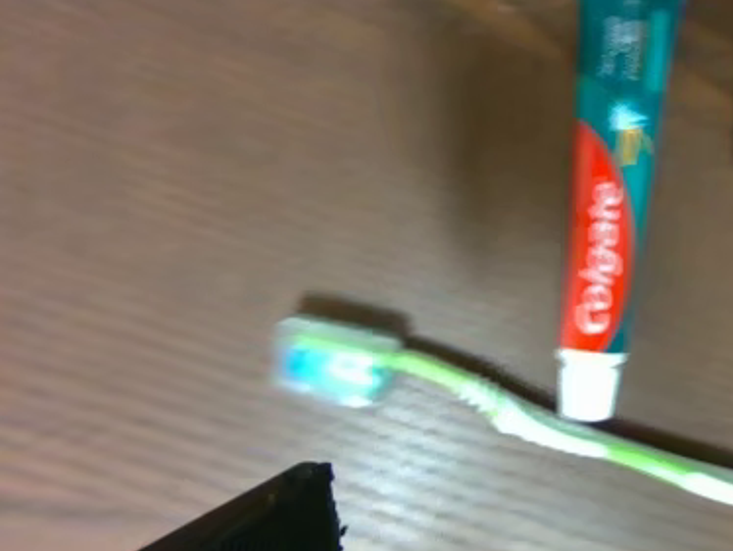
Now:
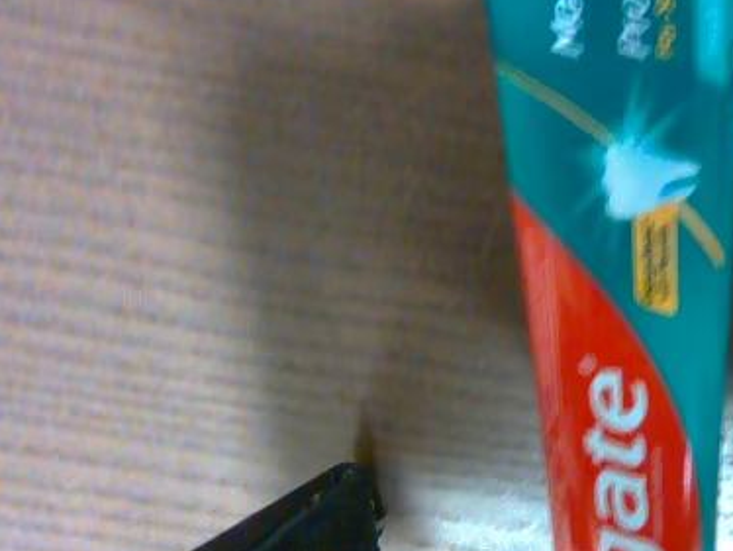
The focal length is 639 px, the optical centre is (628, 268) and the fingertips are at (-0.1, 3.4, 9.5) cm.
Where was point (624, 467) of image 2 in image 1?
[609, 220]
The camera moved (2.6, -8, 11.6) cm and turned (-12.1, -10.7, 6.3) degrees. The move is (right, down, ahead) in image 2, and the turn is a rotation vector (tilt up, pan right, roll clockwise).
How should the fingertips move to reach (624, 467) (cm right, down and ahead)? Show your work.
In image 1: (609, 220)
Lens distortion: small
Without the rotation = (609, 220) rotated by (12.1, 10.7, -6.3) degrees = (718, 74)
Parallax in y = 74 - 467 = -393 px
Pixels from centre = 74 - 268 = -194 px
Depth = (focal length × move down - pixels from centre × move ahead) / parallax = (639 × (-8) - (-194) × 11.6) / (-393) = (-5112 - (-2250.4)) / (-393) = -2861.6 / (-393) = 7.3 cm
Right of the camera = (x - centre x) × depth / focal length = (624 - 628) × 7.3 / 639 = 0.0 cm
Down from the camera = (y - centre y) × depth / focal length = (467 - 268) × 7.3 / 639 = 2.3 cm
From the fingertips = (right, down, depth) - fingertips = (0.0, 2.3, 7.3) - (-0.1, 3.4, 9.5) = (0.1, -1.1, -2.2) cm
Would closing now pinch that exact spot? no
